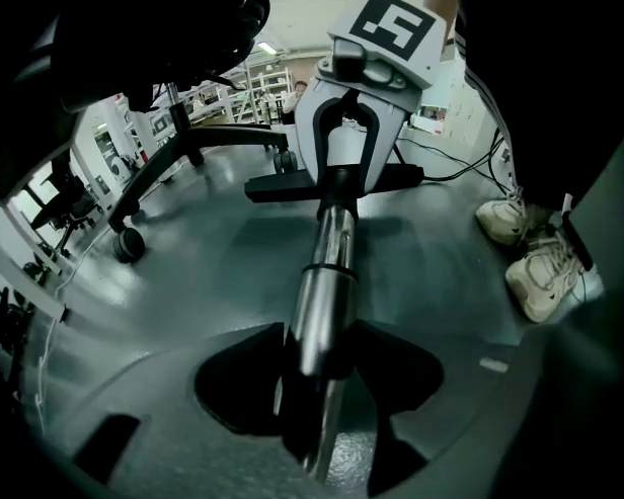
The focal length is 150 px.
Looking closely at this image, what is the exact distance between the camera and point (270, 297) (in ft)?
0.509

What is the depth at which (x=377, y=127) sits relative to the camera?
0.119 meters

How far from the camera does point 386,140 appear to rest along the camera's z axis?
4.83 inches

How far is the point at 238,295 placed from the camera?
159mm

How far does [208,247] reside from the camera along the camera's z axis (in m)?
0.211

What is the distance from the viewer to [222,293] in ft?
0.530

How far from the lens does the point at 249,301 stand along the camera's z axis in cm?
15.4
